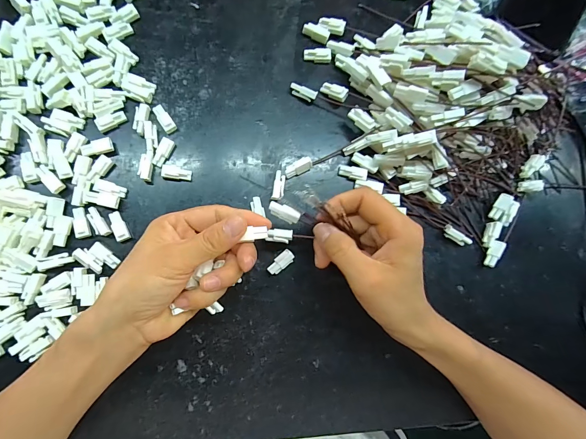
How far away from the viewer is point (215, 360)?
26.0 centimetres

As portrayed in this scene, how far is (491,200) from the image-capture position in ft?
1.058

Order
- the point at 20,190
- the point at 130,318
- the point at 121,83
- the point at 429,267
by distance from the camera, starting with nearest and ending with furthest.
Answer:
the point at 130,318 < the point at 20,190 < the point at 121,83 < the point at 429,267

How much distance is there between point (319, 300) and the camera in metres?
0.282

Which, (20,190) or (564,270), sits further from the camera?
(564,270)

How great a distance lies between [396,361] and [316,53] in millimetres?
292

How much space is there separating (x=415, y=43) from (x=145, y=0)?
0.246 meters

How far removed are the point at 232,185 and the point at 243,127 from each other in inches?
2.18

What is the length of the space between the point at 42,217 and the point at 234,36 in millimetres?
233

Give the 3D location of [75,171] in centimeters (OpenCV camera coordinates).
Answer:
(-18.1, -3.9, 25.2)

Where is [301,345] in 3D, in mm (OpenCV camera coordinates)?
(7, 111, 275)

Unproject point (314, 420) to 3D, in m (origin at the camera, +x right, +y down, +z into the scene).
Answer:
(0.018, 0.175, 0.269)

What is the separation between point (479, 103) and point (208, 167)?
0.741 feet

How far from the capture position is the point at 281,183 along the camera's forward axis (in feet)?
0.930

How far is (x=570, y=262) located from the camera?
0.334 meters

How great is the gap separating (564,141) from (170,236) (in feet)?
1.299

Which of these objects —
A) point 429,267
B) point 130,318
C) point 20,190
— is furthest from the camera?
point 429,267

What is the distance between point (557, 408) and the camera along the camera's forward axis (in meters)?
0.256

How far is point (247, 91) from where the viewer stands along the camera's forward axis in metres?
0.297

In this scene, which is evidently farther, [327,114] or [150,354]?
[327,114]

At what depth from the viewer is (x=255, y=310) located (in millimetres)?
272

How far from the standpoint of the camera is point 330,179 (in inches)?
11.87

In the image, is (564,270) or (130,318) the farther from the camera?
(564,270)
